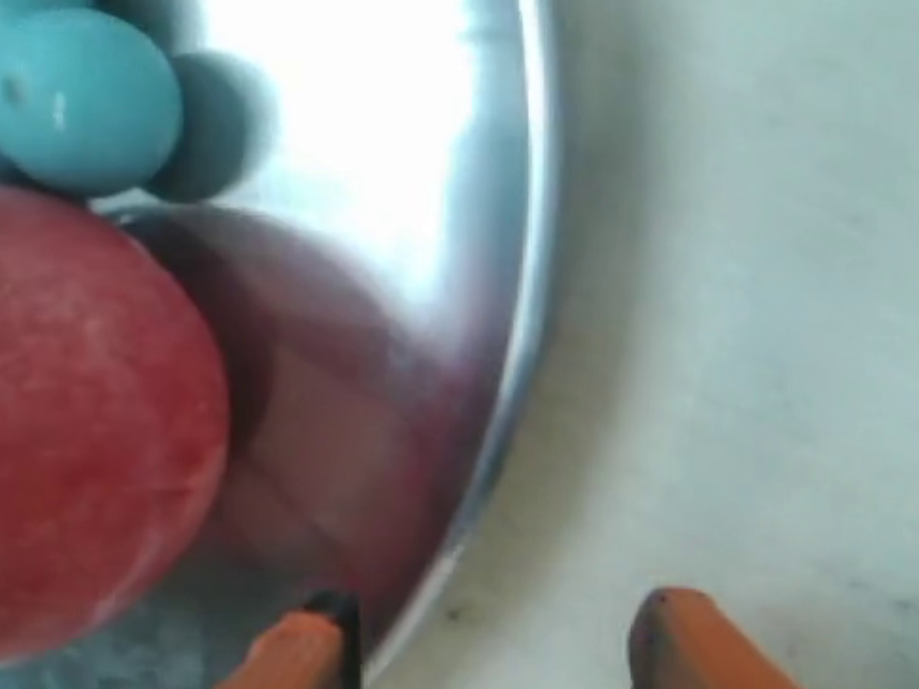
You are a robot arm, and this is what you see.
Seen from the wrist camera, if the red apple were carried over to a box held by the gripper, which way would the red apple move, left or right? right
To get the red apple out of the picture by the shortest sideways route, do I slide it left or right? left
